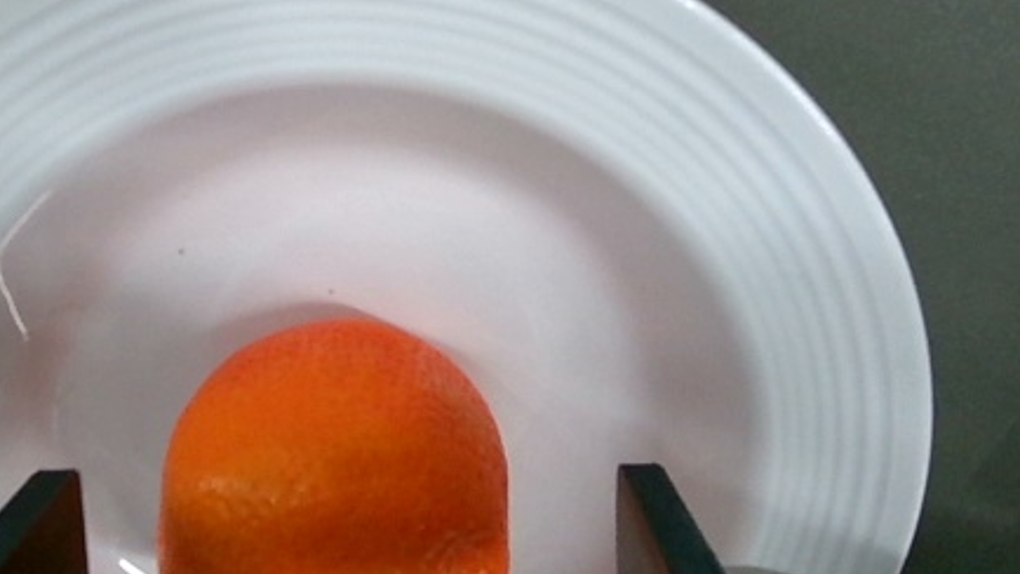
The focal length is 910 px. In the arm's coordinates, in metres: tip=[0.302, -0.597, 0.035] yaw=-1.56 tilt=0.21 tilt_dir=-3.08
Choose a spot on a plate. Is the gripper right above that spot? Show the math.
Plate: pixel (233, 118)
Spot straight below the gripper: (354, 526)
Error right in the image: about -0.022 m
Error up in the image: about 0.069 m
Image right, in the arm's axes = (cos(yaw), sin(yaw)) = (cos(-1.56), sin(-1.56)) = (0.011, -1.000)
Image up, in the arm's axes = (-sin(yaw), cos(yaw)) = (1.000, 0.011)
Move = error right * image right + error up * image up = -0.022 * (0.011, -1.000) + 0.069 * (1.000, 0.011) = (0.069, 0.023) m
Target = tip + move = (0.302, -0.597) + (0.069, 0.023) = (0.371, -0.574) m
Length of the move = sqrt(0.069^2 + 0.023^2) = 0.073 m
Lined up (within 0.02 m)? 0.073 >= 0.02, so no
